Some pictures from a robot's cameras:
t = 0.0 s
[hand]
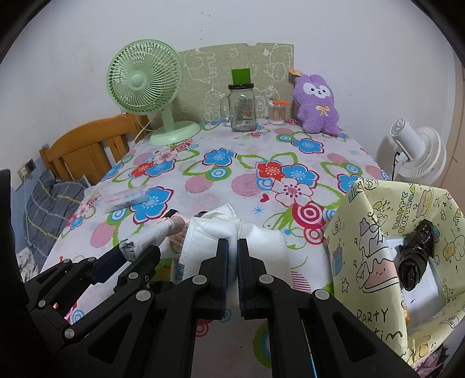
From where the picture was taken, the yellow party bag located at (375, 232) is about 0.092 m away.
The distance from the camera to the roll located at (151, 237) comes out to 0.146 m.
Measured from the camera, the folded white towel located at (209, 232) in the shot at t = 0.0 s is 0.125 m away.
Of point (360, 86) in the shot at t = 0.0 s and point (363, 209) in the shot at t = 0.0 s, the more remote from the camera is point (360, 86) in the shot at t = 0.0 s.
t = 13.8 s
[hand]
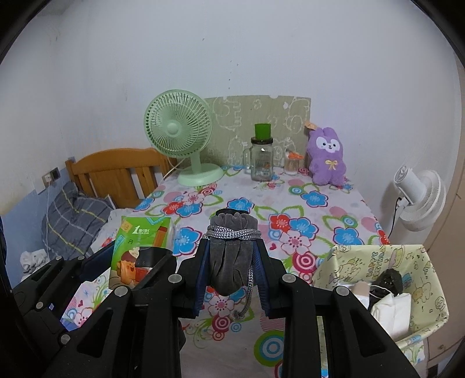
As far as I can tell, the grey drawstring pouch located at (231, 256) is 0.109 m from the camera.
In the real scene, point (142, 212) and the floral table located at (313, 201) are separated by 0.501 m, point to point.
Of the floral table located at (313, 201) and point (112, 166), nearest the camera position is the floral table located at (313, 201).
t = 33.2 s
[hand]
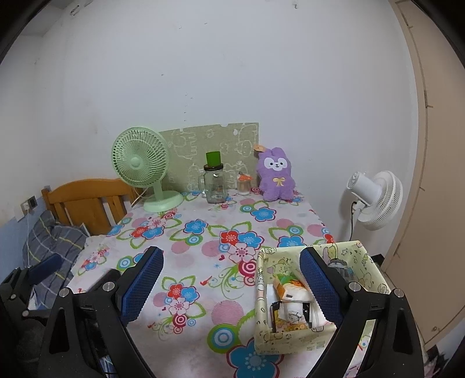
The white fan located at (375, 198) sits 0.593 m from the camera.
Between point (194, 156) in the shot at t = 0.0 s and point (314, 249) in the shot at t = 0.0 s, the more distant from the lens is point (194, 156) in the shot at t = 0.0 s.
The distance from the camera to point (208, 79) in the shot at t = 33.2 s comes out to 0.603 m.
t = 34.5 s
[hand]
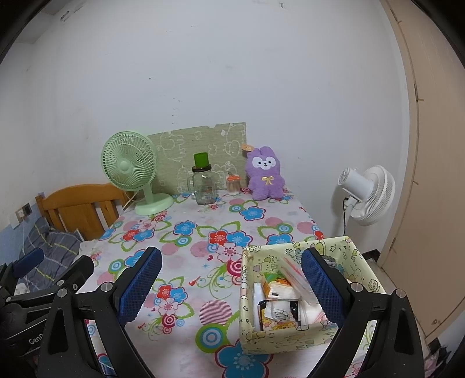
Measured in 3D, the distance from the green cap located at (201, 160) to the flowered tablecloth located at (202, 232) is 0.259 m.
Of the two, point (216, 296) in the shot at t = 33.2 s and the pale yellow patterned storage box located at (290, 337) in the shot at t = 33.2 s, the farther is point (216, 296) in the shot at t = 33.2 s.
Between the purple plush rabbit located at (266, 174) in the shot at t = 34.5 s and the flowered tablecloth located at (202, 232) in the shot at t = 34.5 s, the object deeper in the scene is the purple plush rabbit.
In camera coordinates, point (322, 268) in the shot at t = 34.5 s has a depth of 0.084 m.
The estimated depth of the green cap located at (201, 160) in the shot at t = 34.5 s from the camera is 0.617 m.
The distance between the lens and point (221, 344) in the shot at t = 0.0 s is 0.128 m.
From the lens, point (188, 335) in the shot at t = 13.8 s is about 0.202 m away.
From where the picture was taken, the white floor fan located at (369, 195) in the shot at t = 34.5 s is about 0.605 m away.
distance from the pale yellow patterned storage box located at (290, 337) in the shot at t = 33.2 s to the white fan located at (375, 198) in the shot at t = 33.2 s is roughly 0.736 m
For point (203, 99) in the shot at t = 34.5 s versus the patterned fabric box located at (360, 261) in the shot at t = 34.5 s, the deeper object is point (203, 99) in the shot at t = 34.5 s.
